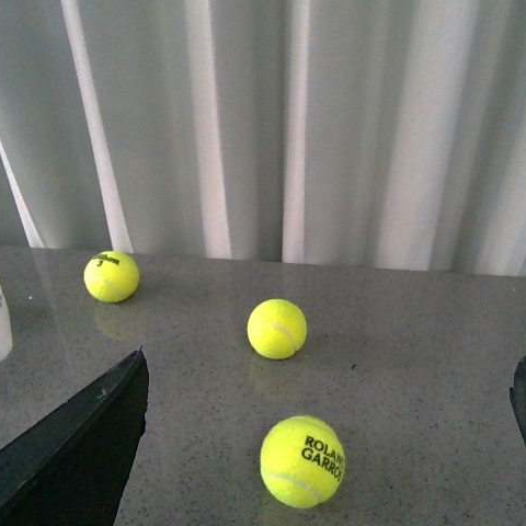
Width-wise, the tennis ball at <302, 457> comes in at 3 inches.
